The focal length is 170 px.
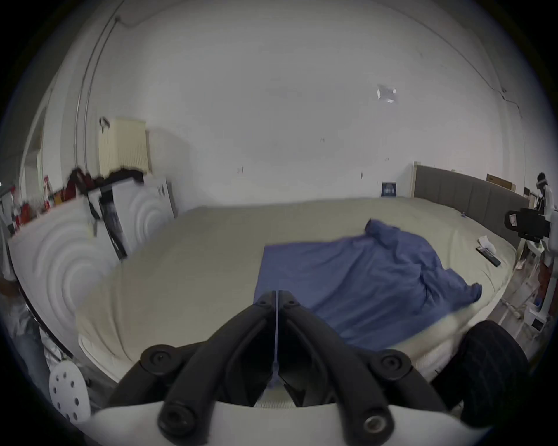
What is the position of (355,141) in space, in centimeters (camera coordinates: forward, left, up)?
(113.5, -60.8, 65.4)

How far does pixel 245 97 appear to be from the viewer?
100.0 cm

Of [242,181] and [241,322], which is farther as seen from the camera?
[242,181]

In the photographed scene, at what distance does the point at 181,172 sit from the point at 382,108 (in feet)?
5.909

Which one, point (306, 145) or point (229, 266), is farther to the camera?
point (306, 145)

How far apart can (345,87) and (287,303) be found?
60.43 inches

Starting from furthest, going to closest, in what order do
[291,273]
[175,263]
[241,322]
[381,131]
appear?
[381,131] > [175,263] > [291,273] > [241,322]

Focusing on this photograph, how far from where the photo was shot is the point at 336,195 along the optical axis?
128.6cm

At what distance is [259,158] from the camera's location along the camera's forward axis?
1.172 meters

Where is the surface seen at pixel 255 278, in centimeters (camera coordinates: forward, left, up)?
(43.5, 6.4, -15.3)

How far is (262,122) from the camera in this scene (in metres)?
1.078

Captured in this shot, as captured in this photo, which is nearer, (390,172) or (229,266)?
(229,266)

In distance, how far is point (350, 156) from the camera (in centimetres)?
117.8

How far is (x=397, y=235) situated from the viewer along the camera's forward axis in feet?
1.597

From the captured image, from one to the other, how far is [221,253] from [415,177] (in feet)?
5.715

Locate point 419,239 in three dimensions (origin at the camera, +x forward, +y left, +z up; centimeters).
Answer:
(47.1, -52.1, -6.2)

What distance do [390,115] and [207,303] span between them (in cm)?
176.4

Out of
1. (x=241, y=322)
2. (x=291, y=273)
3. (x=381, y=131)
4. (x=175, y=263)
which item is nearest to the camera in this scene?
(x=241, y=322)

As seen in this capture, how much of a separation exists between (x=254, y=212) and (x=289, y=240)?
1.439 ft

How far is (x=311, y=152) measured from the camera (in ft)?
3.827

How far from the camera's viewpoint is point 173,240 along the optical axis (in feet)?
2.210

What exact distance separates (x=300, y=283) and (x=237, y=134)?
1.134 meters

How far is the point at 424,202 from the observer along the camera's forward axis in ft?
3.342
